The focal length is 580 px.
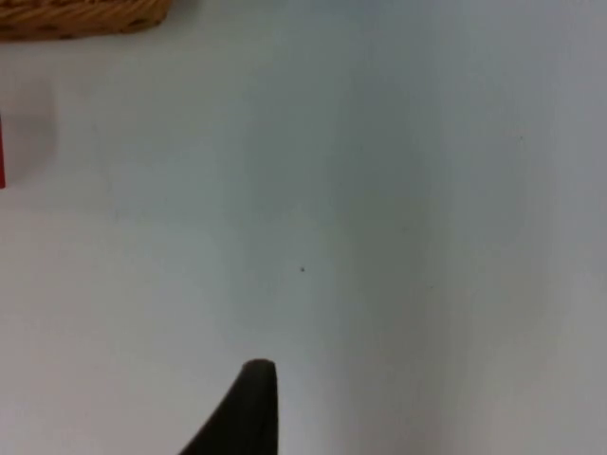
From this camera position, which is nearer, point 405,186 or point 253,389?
point 253,389

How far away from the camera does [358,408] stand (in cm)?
32.0

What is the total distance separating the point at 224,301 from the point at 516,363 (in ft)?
0.544

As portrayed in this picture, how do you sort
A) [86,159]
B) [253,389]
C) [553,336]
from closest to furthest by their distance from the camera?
[253,389] → [553,336] → [86,159]

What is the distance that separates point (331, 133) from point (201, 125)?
78 mm

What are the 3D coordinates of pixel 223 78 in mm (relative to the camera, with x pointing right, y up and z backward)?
(-48, 101, -352)

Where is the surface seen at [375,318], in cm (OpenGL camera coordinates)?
(4.1, -4.2, -32.7)

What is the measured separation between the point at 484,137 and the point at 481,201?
0.038 m

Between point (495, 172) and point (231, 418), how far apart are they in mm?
284

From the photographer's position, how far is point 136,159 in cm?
34.6

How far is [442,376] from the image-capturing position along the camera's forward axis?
32.1 cm

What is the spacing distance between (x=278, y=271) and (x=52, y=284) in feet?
0.427

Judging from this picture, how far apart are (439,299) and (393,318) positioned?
0.028 metres

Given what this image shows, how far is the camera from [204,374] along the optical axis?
325mm

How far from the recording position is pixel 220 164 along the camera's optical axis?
1.127ft

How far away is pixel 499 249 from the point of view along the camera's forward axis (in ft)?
1.083

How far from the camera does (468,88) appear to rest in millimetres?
345

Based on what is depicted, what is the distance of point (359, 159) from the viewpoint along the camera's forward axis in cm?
34.1

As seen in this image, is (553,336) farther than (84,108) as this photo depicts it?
No

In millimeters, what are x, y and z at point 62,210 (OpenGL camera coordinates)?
(-141, 20, -342)

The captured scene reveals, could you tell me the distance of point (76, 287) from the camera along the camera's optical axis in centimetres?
33.5

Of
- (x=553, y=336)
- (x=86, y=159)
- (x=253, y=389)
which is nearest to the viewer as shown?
(x=253, y=389)
